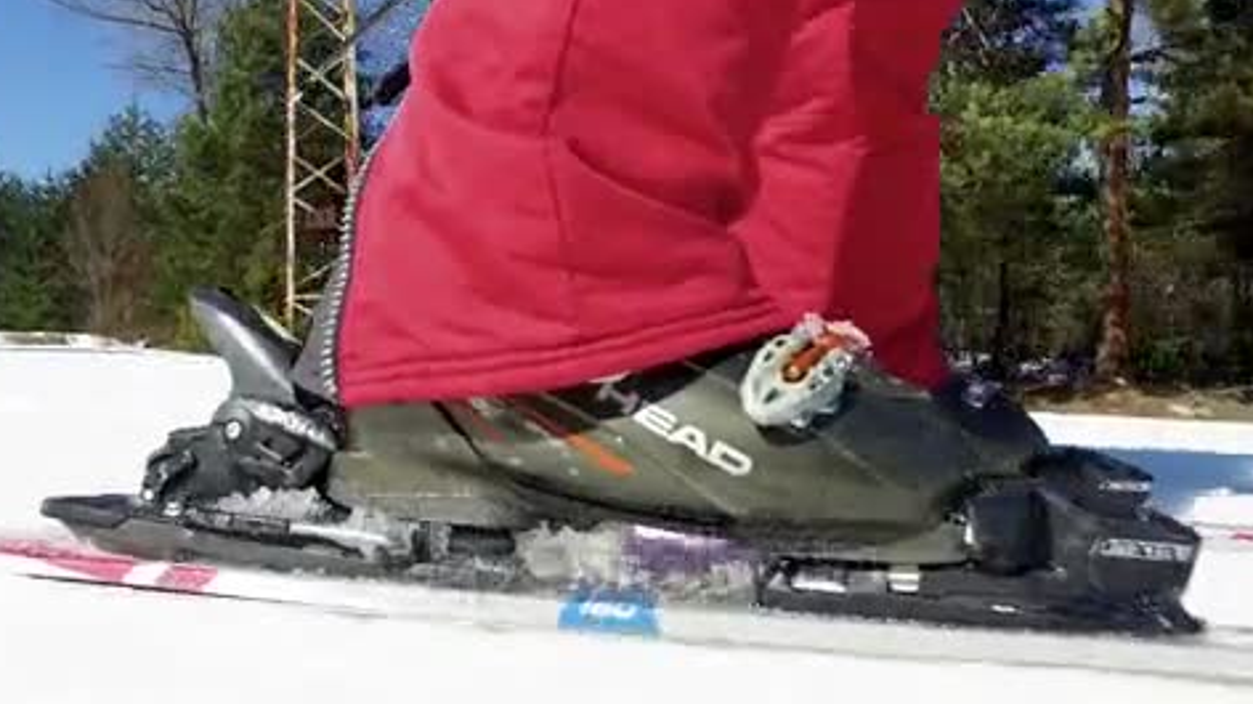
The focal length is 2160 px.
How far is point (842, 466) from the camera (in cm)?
86.4
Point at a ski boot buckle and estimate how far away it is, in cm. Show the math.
Position in the image: (803, 373)
Opposite edges: (749, 415), (856, 328)
Apparent size = sqrt((856 - 749)**2 + (415 - 328)**2) = 138 px
Actual size ~ 5.5 cm
Distance from the camera = focal length * actual size / apparent size = 2160 * 5.5 / 138 = 86.1 cm
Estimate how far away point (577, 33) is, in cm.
87.1
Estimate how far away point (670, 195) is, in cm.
87.6
